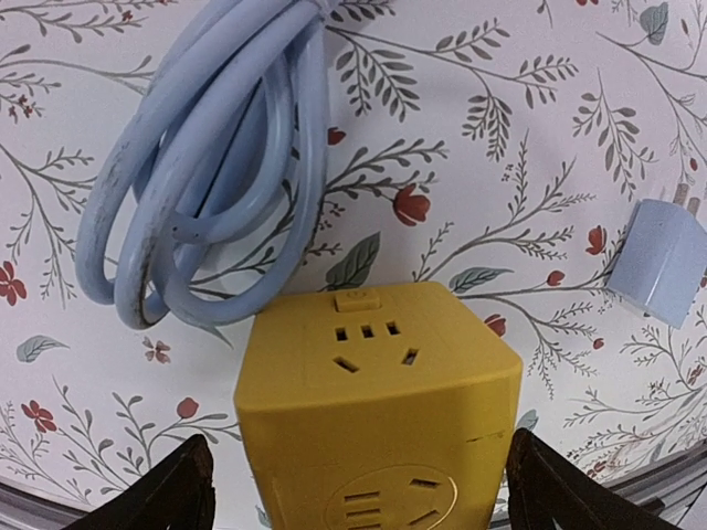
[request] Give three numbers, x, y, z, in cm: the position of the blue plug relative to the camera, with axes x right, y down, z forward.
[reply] 11.7, -0.1, 11.1
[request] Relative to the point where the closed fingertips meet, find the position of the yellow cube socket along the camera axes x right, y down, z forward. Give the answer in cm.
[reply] 0.3, -3.0, -2.6
